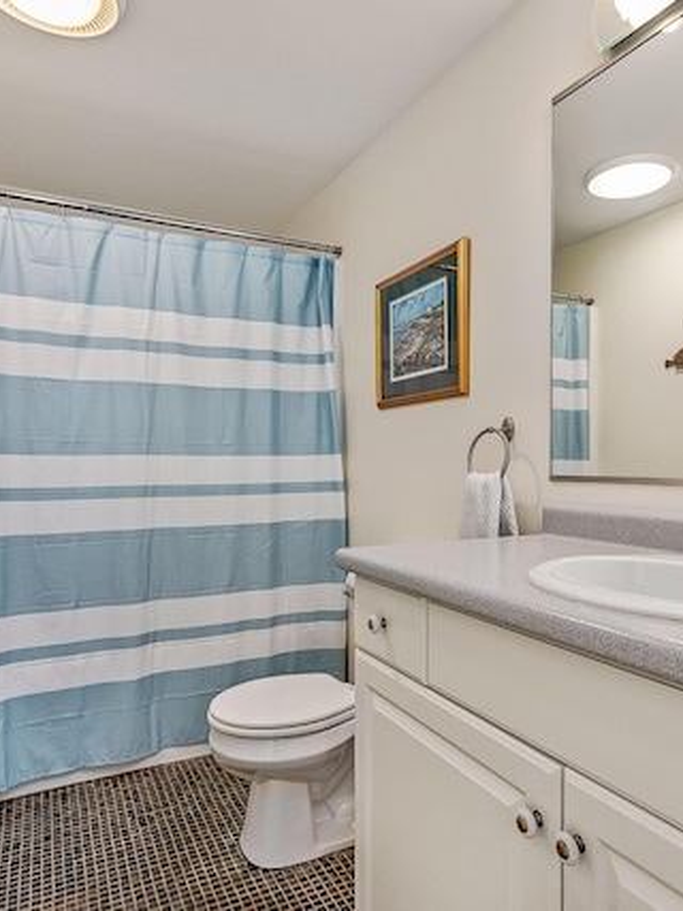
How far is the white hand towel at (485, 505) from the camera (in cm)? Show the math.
Opposite edges: (489, 472), (489, 538)
Actual size ≈ 16.2 cm
Size in the image = 538 − 472 = 66 px
Focal length ≈ 610 px
Depth = focal length × actual size / size in the image = 610 × 16.2 / 66 = 149.7 cm
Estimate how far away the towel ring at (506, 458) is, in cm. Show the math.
Opposite edges: (501, 426), (501, 478)
Actual size ≈ 13.7 cm
Size in the image = 478 − 426 = 52 px
Depth = focal length × actual size / size in the image = 610 × 13.7 / 52 = 160.7 cm
